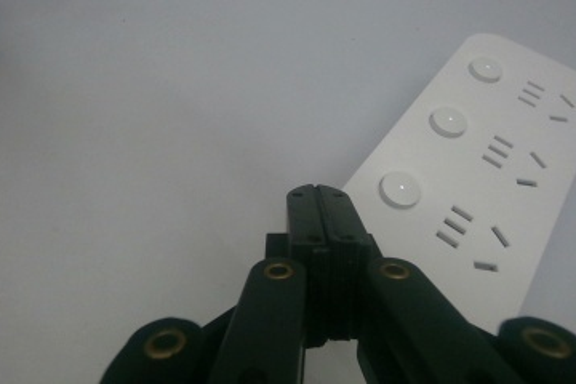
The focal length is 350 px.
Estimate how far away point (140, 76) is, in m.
0.195
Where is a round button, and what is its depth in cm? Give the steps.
Position in the image: (400, 188)
Edge pixels: (380, 189), (420, 189)
Size in the image = 420 - 380 = 40 px
Real size: about 1.6 cm
Depth = focal length * real size / size in the image = 350 * 1.6 / 40 = 14.0 cm
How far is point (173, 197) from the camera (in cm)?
15.9
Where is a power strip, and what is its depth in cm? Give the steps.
Position in the image: (456, 188)
Edge pixels: (409, 107), (555, 220)
Size in the image = sqrt((555 - 409)^2 + (220 - 107)^2) = 185 px
Real size: about 7.0 cm
Depth = focal length * real size / size in the image = 350 * 7.0 / 185 = 13.2 cm
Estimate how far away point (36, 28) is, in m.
0.210
